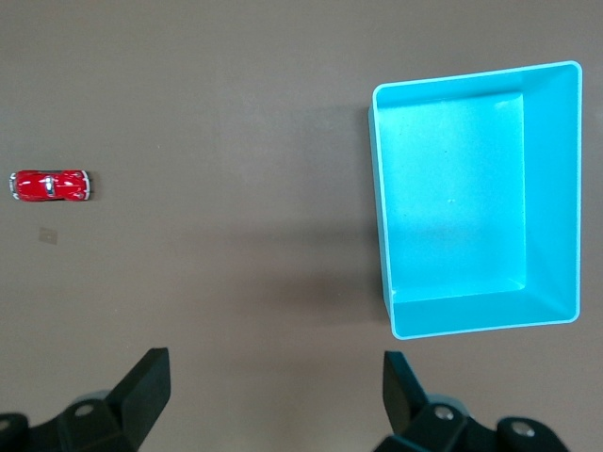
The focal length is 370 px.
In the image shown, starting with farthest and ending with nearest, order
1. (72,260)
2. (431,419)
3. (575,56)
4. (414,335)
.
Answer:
1. (72,260)
2. (575,56)
3. (414,335)
4. (431,419)

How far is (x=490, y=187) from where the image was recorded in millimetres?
534

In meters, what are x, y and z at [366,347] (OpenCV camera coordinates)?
(0.099, 0.192, 0.579)

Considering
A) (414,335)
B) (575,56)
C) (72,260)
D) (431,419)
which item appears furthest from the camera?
(72,260)

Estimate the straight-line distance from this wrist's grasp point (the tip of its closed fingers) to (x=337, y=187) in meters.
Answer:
0.399

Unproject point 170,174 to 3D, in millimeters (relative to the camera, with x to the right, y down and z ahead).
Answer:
(-200, -79, 544)

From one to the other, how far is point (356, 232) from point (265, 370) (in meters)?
0.269

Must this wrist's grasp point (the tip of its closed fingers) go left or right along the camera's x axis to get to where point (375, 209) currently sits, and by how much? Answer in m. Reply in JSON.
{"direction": "right", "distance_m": 0.117}

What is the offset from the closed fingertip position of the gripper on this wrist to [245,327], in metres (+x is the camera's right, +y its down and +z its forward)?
(-0.082, 0.099, 0.415)

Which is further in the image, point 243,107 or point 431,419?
point 243,107

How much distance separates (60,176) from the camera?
1.718ft

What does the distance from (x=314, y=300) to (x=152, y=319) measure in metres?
0.261

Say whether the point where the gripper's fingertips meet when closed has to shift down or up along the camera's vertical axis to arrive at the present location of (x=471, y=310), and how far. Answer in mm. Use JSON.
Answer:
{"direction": "down", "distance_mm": 57}

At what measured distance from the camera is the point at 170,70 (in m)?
0.520

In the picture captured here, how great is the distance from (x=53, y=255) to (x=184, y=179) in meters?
0.247

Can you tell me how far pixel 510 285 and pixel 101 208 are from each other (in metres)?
0.639

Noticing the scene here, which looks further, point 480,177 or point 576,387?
point 576,387

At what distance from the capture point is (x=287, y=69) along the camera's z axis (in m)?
0.515

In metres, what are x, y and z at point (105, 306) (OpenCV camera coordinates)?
(-0.317, 0.127, 0.580)

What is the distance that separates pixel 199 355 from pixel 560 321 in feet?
1.704

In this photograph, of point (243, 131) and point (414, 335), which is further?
point (243, 131)

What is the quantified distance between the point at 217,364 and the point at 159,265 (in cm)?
18.7

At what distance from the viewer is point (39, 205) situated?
558 mm

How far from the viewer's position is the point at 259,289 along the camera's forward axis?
1.865ft

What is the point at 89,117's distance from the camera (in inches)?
21.02

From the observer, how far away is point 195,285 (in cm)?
57.0

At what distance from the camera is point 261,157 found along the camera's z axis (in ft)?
1.760
